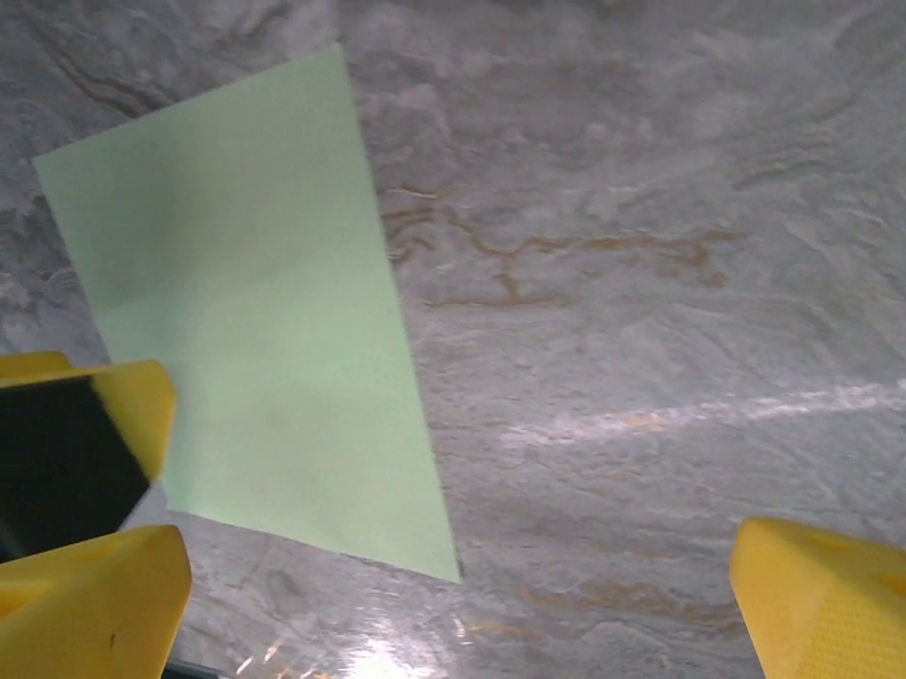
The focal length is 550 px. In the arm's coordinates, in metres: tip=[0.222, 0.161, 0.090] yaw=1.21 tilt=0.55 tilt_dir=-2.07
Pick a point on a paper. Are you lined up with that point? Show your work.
Paper: pixel (218, 219)
Going straight down, the gripper lands at: (604, 373)
Error right in the picture ~ -0.151 m
Error up in the picture ~ 0.036 m
Picture right, in the arm's axes = (cos(yaw), sin(yaw)) = (cos(1.21), sin(1.21)) = (0.353, 0.936)
Picture up, in the arm's axes = (-sin(yaw), cos(yaw)) = (-0.936, 0.353)
Move = error right * picture right + error up * picture up = -0.151 * (0.353, 0.936) + 0.036 * (-0.936, 0.353) = (-0.087, -0.129) m
Target = tip + move = (0.222, 0.161) + (-0.087, -0.129) = (0.135, 0.032) m
Length of the move = sqrt((-0.087)**2 + (-0.129)**2) = 0.156 m
Lined up (within 0.02 m)? 0.156 >= 0.02, so no
